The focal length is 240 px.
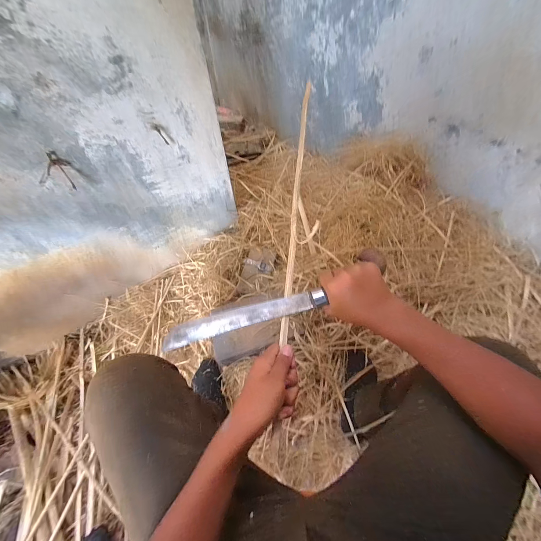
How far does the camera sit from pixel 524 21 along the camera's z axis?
599 mm

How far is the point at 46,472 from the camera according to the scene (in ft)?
2.090

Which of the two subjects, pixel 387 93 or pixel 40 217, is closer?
pixel 40 217

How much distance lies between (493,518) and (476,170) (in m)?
0.960

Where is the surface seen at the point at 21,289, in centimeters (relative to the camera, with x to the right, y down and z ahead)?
(-70.2, 5.4, 68.8)

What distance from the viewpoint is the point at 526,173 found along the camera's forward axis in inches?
29.06

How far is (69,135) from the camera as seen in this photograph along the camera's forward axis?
1.801 feet

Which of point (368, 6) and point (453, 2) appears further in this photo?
point (368, 6)

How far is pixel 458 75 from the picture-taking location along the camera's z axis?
74.5 cm

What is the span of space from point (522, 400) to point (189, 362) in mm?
778

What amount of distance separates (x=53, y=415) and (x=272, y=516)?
0.754 metres

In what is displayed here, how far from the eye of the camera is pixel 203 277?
2.878 ft

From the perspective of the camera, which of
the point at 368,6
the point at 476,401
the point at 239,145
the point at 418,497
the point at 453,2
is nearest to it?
the point at 476,401

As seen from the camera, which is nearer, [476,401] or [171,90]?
[476,401]

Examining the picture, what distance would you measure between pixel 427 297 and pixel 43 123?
42.53 inches

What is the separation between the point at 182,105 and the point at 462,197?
97.9cm

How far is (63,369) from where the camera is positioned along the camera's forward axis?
801mm

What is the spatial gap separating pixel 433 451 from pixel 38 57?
3.055ft

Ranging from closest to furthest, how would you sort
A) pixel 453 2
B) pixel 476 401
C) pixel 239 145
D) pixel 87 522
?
pixel 476 401
pixel 87 522
pixel 453 2
pixel 239 145

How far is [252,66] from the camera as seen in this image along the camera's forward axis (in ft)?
4.674

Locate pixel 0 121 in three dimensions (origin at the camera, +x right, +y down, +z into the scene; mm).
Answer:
(-523, -288, 473)

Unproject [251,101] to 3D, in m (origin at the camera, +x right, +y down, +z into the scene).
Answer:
(-0.124, -1.111, 1.607)

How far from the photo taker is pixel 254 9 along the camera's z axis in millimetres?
1194
